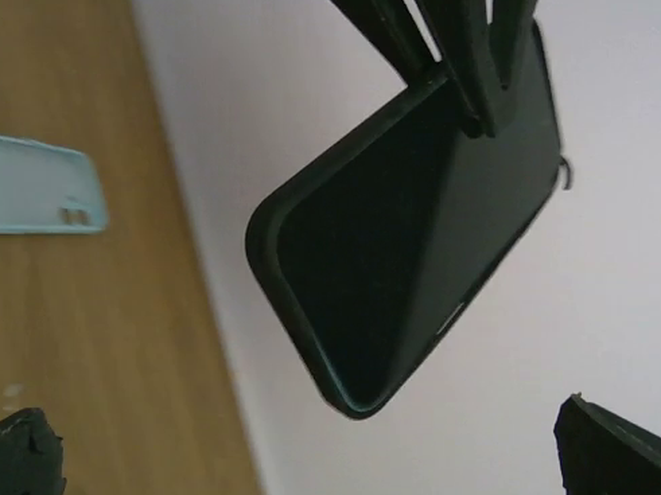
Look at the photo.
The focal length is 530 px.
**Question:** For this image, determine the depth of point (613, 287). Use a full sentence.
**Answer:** The distance from the camera to point (613, 287) is 46.9 cm.

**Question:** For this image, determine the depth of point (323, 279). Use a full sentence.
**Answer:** The distance from the camera to point (323, 279) is 13.8 cm.

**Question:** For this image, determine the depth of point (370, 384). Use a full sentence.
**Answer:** The distance from the camera to point (370, 384) is 15.3 cm.

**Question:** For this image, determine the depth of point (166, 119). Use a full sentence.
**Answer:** The distance from the camera to point (166, 119) is 61.3 cm.

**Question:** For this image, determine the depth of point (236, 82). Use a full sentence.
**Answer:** The distance from the camera to point (236, 82) is 61.3 cm.

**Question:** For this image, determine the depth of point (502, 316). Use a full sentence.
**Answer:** The distance from the camera to point (502, 316) is 50.5 cm.

